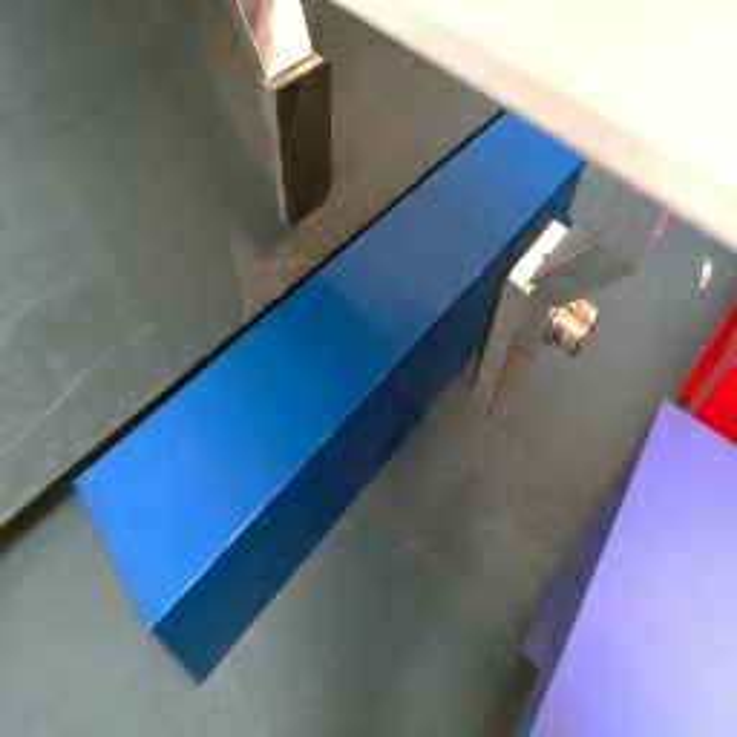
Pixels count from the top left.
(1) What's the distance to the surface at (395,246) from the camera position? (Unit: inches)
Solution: ~5.9in
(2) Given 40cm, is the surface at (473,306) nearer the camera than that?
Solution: yep
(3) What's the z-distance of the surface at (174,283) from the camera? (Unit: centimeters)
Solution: ~15.7cm
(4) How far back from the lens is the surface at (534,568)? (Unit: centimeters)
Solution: ~13.5cm
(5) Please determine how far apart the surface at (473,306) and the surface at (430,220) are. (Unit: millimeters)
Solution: ~27mm
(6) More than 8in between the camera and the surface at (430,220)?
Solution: nope
